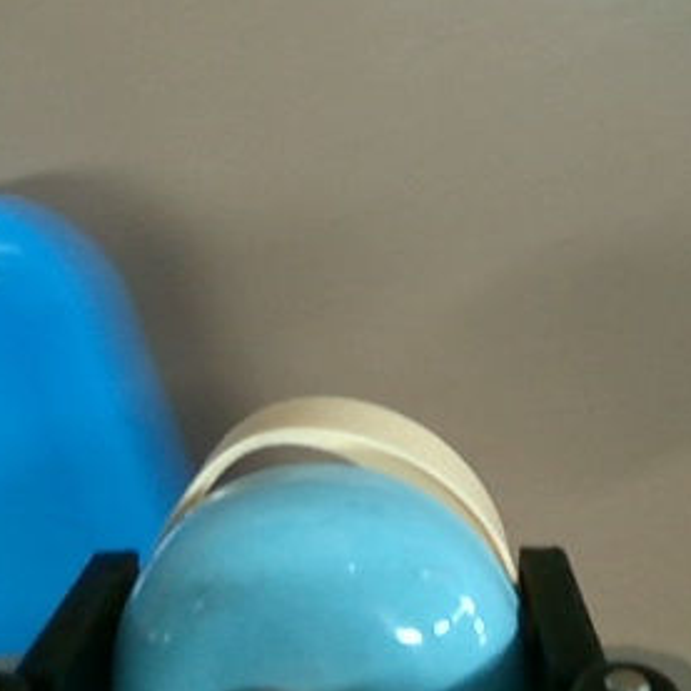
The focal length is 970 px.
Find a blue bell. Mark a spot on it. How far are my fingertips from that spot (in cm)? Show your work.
Where the fingertips would meet: pixel (326, 589), depth ~ 16.4 cm
Blue bell: pixel (325, 637), depth ~ 11.8 cm
Ahead = object depth - fingertip depth = 11.8 - 16.4 = -4.6 cm
Right of the fingertips ~ 0.3 cm
Down from the fingertips ~ -1.1 cm
Straight-line distance = sqrt(ahead**2 + right**2 + down**2) = sqrt((-4.6)**2 + 0.3**2 + (-1.1)**2) = 4.7 cm
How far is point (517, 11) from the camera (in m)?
0.257
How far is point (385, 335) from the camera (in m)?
0.265
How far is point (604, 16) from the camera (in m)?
0.259
